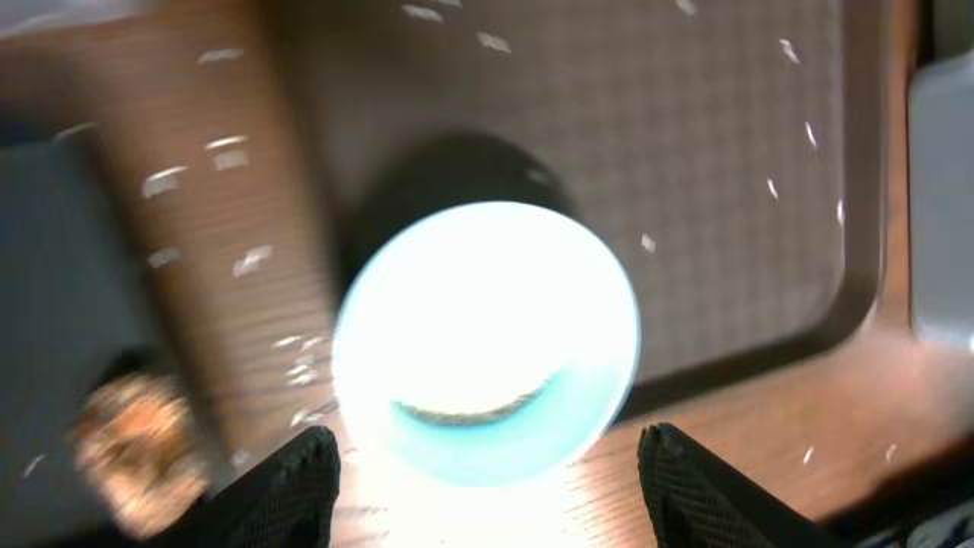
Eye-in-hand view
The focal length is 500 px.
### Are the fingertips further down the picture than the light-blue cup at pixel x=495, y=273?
yes

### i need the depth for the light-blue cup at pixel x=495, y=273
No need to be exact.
23 centimetres

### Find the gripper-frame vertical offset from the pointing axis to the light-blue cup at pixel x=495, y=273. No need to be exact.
down by 3 centimetres

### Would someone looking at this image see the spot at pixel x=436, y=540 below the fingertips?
yes

